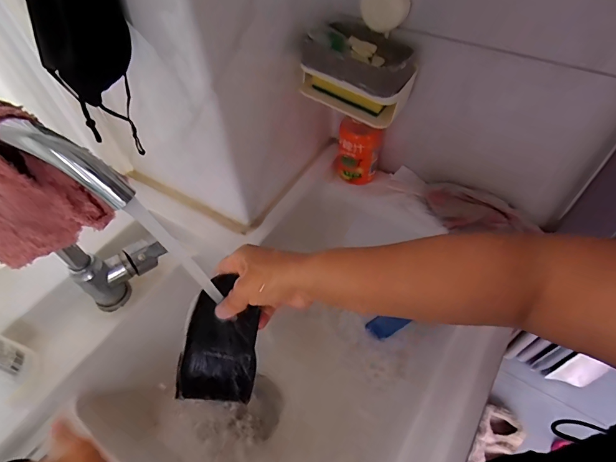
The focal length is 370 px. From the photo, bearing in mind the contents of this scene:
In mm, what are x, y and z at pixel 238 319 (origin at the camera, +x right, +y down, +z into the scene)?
(-75, 95, 398)

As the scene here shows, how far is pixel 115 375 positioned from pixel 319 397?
31.1cm

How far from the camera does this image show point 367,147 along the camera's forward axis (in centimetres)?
56.5

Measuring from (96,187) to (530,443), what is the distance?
4.851 ft

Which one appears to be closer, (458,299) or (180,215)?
(458,299)

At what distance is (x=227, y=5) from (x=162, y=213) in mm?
315

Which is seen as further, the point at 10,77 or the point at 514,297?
the point at 10,77

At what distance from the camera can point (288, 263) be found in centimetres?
36.2

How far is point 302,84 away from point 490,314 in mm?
367

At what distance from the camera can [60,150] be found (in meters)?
0.272

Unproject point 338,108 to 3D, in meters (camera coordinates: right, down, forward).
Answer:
(0.040, -0.162, 0.487)

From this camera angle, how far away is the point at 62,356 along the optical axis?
0.466 meters

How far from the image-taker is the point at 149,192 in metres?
0.610

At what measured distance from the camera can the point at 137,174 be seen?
64.1cm

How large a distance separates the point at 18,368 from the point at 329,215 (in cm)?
47.5

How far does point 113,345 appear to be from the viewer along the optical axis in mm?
491

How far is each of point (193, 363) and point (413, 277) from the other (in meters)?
0.249

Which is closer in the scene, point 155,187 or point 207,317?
point 207,317

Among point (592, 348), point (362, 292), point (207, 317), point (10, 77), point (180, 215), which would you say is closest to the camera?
point (592, 348)

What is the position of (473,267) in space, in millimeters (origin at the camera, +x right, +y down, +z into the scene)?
(137, 30, 306)

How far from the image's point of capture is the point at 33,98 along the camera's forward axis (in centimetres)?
46.9

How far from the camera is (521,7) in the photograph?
1.154ft

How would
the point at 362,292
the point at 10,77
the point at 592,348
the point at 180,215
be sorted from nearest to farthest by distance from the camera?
the point at 592,348, the point at 362,292, the point at 10,77, the point at 180,215
